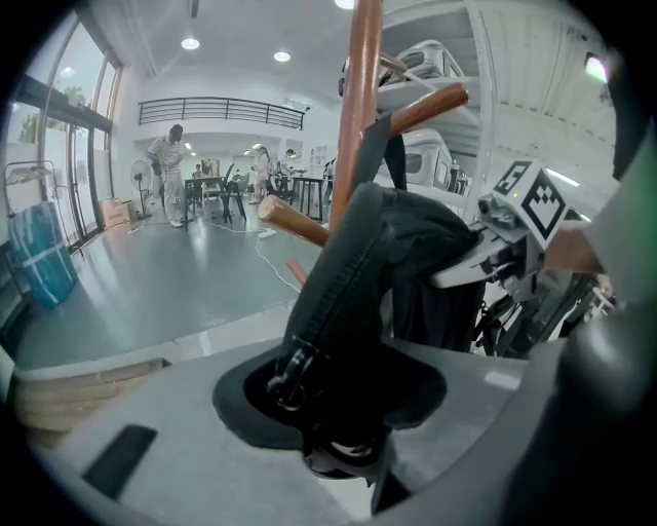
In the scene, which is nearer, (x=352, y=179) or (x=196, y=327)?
(x=352, y=179)

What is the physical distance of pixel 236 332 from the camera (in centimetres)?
70.7

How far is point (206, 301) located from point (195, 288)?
0.208 m

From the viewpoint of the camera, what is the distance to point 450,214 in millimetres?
132

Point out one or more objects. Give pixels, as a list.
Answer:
- peg (432, 104)
- bag (380, 257)

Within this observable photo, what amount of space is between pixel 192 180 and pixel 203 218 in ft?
2.892

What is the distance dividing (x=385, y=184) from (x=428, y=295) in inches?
20.72

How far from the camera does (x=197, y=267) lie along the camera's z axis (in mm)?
1129

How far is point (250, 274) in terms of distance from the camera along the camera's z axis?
3.741 feet

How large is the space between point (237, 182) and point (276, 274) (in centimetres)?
191.7

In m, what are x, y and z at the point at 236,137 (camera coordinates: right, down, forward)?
(-3.192, -4.261, 4.060)

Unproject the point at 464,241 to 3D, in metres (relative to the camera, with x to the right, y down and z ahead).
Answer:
(0.156, -0.021, 0.144)

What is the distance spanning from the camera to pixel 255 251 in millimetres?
1478

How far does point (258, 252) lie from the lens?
1.474 meters

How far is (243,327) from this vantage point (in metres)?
0.735

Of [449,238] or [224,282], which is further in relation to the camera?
[224,282]

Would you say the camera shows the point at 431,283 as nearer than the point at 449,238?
No

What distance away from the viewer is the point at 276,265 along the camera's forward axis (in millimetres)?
1299
